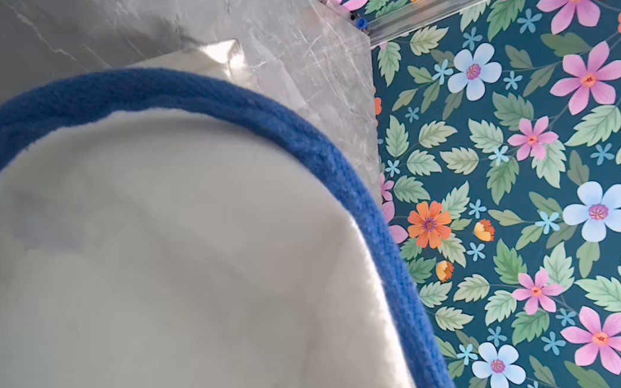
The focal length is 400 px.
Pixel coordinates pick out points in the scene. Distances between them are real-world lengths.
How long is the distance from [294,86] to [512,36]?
40.2cm

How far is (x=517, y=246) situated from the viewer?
70.5 centimetres

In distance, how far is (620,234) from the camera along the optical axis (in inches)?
24.39

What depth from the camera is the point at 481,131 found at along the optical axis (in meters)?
0.748

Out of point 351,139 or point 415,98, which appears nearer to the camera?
point 351,139

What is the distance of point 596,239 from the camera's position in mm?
636

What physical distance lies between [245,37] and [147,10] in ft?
0.447

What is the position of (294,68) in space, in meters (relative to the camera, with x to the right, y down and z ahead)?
(-0.024, -0.164, 0.598)

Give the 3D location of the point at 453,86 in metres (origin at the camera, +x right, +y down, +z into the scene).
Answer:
(0.266, -0.181, 0.781)

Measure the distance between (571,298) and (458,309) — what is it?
0.626 ft

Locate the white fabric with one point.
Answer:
[135,331]

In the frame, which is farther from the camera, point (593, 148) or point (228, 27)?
point (593, 148)

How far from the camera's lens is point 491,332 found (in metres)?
0.724

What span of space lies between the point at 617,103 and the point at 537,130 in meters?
0.107

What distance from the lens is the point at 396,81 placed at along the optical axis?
33.42 inches

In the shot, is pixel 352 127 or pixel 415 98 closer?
pixel 352 127

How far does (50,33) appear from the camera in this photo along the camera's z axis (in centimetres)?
33.4

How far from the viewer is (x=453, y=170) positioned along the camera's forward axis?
30.60 inches
